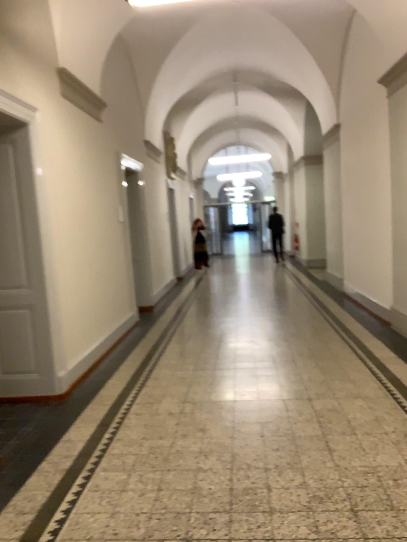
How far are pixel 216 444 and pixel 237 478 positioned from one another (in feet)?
1.34

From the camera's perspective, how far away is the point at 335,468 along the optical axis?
2.61m

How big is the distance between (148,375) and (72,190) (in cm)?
198

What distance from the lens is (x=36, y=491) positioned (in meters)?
2.56

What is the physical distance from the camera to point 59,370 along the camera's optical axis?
403cm

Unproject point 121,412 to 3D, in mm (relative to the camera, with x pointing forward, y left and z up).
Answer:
(3547, 650, -1119)

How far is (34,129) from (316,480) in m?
3.30

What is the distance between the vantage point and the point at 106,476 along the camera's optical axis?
8.74 feet

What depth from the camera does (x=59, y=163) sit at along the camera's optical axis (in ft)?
14.2

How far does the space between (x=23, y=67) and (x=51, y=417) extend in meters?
2.81

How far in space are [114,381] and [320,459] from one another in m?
2.18

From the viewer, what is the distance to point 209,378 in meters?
4.17

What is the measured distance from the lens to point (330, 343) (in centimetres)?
499

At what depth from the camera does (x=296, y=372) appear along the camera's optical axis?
4.20 m

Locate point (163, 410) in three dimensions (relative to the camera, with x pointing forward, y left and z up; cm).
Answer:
(353, 32, -110)

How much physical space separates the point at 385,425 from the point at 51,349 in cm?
272

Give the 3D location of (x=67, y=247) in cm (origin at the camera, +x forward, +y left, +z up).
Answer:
(444, 133, 21)

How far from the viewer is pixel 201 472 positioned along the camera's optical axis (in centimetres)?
263
